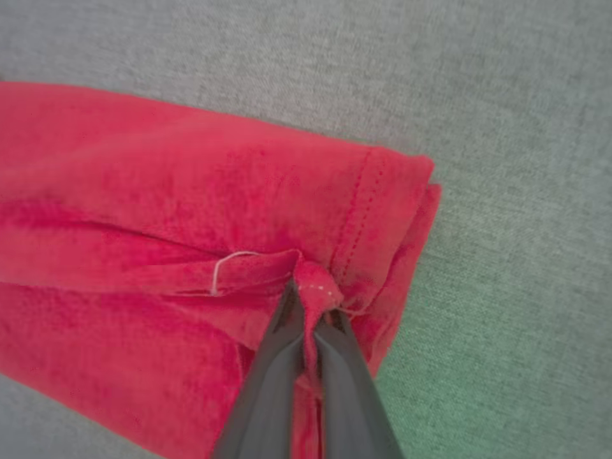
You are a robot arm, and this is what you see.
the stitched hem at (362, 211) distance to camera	9.1 centimetres
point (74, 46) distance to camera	12.6 centimetres
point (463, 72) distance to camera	10.7 centimetres
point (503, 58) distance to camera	10.6 centimetres
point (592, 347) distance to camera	9.8 centimetres
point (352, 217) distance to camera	9.2 centimetres
